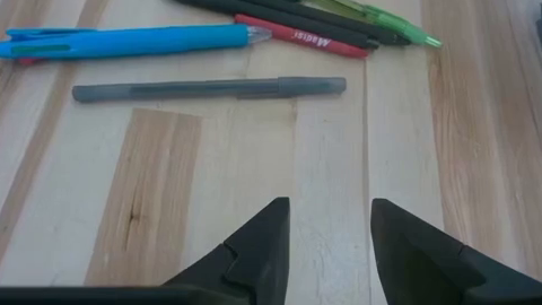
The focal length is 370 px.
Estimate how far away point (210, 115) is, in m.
0.20
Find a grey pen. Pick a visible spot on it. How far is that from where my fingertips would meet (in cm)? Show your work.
Where the fingertips would meet: pixel (333, 209), depth ≈ 10.9 cm
Grey pen: pixel (208, 88), depth ≈ 21.1 cm
Ahead = object depth − fingertip depth = 21.1 − 10.9 = 10.2 cm
Right of the fingertips ≈ -6.2 cm
Down from the fingertips ≈ -5.2 cm
Distance = √(ahead² + right² + down²) = √(10.2² + (-6.2)² + (-5.2)²) = 13.0 cm
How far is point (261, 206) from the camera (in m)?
0.19
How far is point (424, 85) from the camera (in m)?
0.24
